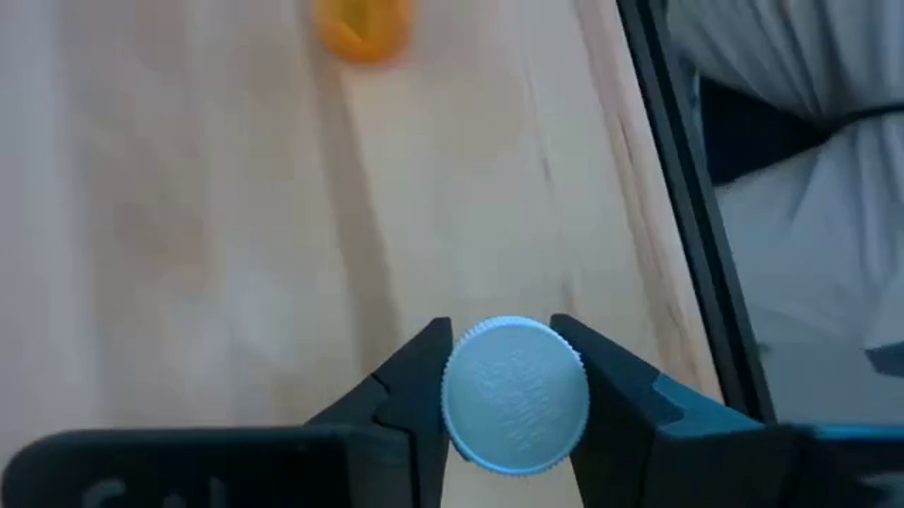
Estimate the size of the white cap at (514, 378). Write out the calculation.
Actual span ≈ 2.6 cm
Endpoints: (514, 318), (514, 474)
Apparent span = 474 − 318 = 156 px
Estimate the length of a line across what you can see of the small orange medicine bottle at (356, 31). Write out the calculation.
Actual span ≈ 3.6 cm
Endpoints: (318, 31), (410, 31)
Apparent span = 410 − 318 = 92 px
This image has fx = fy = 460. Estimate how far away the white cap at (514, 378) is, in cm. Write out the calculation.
Depth = focal length × actual span / apparent span = 460 × 2.6 / 156 = 7.7 cm
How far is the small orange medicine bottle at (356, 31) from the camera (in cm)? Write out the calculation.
Depth = focal length × actual span / apparent span = 460 × 3.6 / 92 = 18.0 cm
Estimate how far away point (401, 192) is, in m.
0.178
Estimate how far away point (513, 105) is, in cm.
19.0
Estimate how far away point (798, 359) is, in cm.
48.1
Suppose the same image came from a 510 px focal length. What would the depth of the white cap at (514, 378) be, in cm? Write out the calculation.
Depth = focal length × actual span / apparent span = 510 × 2.6 / 156 = 8.5 cm
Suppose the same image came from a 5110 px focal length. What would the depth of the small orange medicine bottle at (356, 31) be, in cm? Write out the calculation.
Depth = focal length × actual span / apparent span = 5110 × 3.6 / 92 = 200.0 cm
